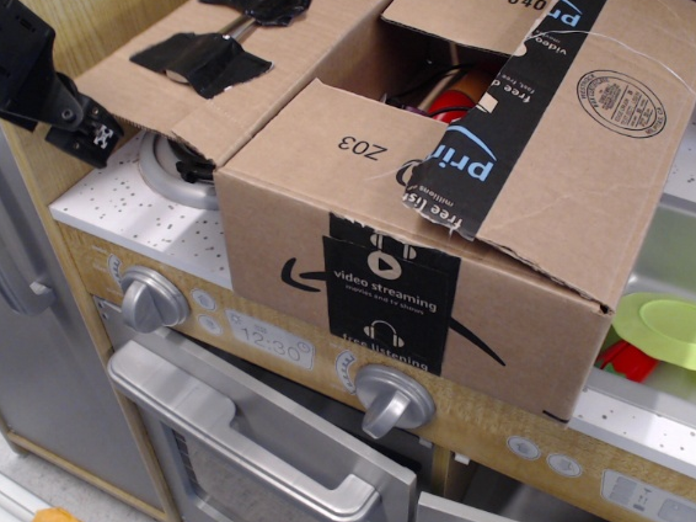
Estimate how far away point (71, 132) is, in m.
0.369
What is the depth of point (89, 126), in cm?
36.6
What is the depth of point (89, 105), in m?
0.371
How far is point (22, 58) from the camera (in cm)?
35.4
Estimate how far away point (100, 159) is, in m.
0.402
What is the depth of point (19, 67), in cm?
35.4
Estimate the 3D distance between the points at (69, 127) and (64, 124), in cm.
0.3
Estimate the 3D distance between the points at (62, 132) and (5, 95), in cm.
2.9
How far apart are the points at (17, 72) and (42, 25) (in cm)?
2.5
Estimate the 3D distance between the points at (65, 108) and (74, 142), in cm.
2.1
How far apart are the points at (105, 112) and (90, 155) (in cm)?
2.4
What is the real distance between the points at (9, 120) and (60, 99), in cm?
8.5
